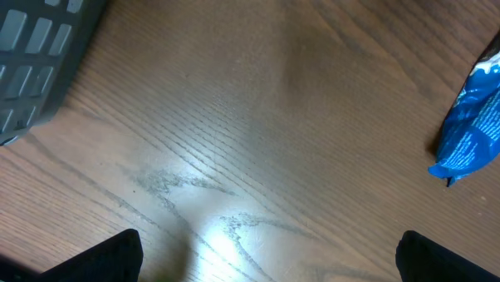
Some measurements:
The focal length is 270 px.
- do i go right to grab the packet seen at <490, 115>? Return a boolean.
- True
- Quick check: fingertips to the packet seen at <490, 115>, along the approach axis, how far? Use centimetres. Answer in a sentence.
- Projected onto the approach axis, the distance from the fingertips to the packet seen at <490, 115> comes to 16.8 cm.
